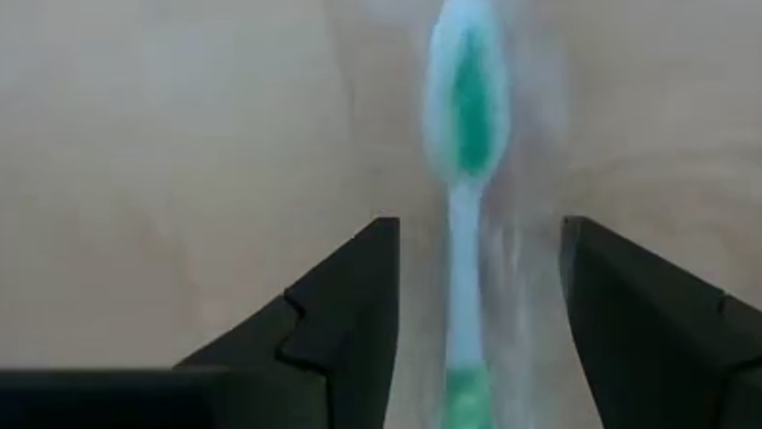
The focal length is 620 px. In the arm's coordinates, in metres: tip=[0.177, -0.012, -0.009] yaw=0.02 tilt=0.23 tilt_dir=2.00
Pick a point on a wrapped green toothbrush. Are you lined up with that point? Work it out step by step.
Wrapped green toothbrush: at (465, 124)
Where the gripper would land: (477, 234)
Offset right in the picture ≈ -0.003 m
Offset up in the picture ≈ 0.020 m
Picture right, in the arm's axes = (cos(yaw), sin(yaw)) = (cos(0.02), sin(0.02)) = (1.000, 0.020)
Picture up, in the arm's axes = (-sin(yaw), cos(yaw)) = (-0.020, 1.000)
Move = offset right · picture right + offset up · picture up = -0.003 · (1.000, 0.020) + 0.020 · (-0.020, 1.000) = (-0.003, 0.020) m
New position = tip + move = (0.177, -0.012) + (-0.003, 0.020) = (0.174, 0.008) m
Length of the move = √((-0.003)² + 0.020²) = 0.02022 m
Lined up (within 0.02 m)? 0.02022 ≥ 0.02, so no
